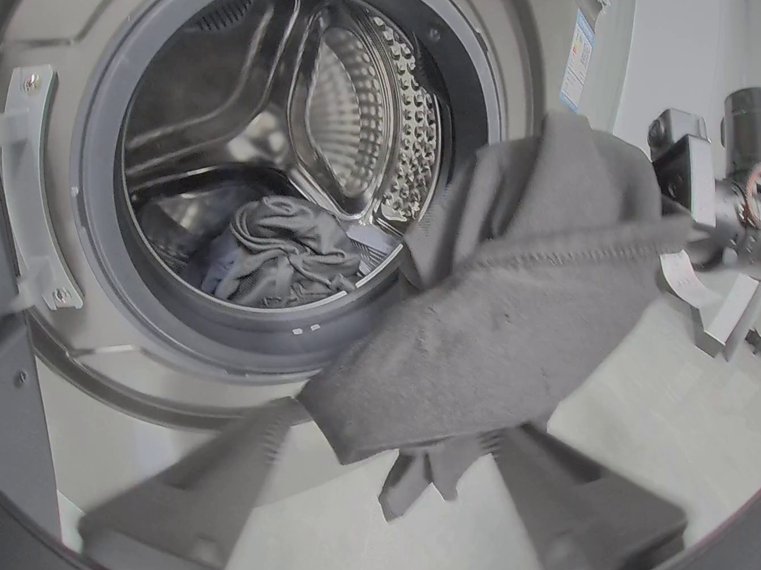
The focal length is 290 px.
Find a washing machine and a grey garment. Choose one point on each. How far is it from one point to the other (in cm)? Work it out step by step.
Washing machine: pixel (250, 30), depth ≈ 34.3 cm
Grey garment: pixel (295, 254), depth ≈ 34.8 cm
Gap in the image plane ≈ 33.0 cm
Depth gap = 34.8 − 34.3 = 0.5 cm
Straight-line distance = √(gap in the image plane² + depth gap²) = √(33.0² + 0.5²) = 33.0 cm
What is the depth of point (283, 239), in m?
0.34
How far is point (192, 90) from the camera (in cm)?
33.2
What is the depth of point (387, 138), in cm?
52.0
